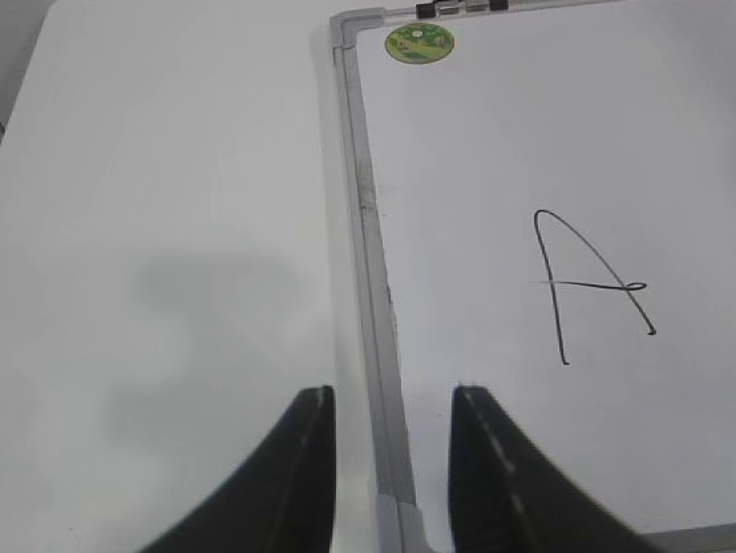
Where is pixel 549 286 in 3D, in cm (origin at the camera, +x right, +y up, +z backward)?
(10.7, -0.6, -38.3)

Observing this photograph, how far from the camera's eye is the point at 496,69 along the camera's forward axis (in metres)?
0.520

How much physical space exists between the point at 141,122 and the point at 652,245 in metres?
0.380

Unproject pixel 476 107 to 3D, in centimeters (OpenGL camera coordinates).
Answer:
(8.2, 12.8, -49.2)

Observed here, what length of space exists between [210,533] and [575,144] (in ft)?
1.427

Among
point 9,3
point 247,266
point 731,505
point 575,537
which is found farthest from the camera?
point 9,3

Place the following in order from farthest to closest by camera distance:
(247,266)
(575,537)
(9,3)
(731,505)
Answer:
(9,3) > (247,266) > (731,505) > (575,537)

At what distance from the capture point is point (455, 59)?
0.533 meters

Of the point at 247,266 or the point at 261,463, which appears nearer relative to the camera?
the point at 261,463

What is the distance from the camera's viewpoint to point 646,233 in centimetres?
40.3

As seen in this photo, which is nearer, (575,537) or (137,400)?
(575,537)

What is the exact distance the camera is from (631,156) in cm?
44.7

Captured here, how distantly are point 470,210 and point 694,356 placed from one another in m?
0.156

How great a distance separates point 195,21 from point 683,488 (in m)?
0.533

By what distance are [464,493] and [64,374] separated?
0.329m

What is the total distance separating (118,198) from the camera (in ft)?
1.510

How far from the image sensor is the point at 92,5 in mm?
621

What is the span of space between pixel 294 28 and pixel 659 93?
1.019 ft

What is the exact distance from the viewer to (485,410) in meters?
0.106

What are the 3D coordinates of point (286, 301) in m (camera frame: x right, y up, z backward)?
(-0.049, -0.015, -0.396)

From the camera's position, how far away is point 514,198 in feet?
1.407

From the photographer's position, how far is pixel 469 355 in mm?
358

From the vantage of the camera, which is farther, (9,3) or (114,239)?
(9,3)
